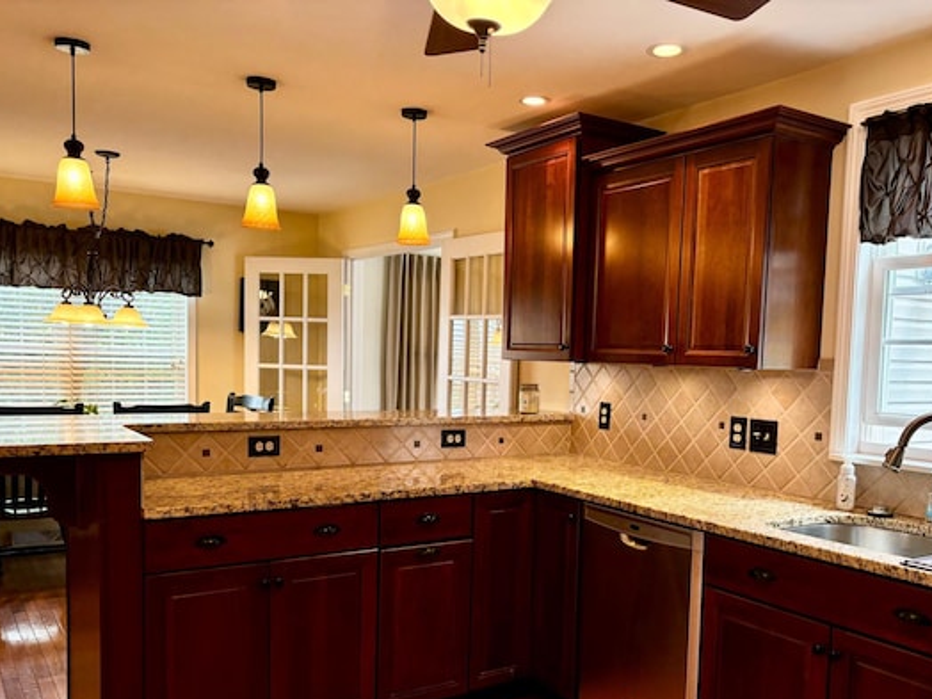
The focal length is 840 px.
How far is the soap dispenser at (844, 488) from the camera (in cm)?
284.2
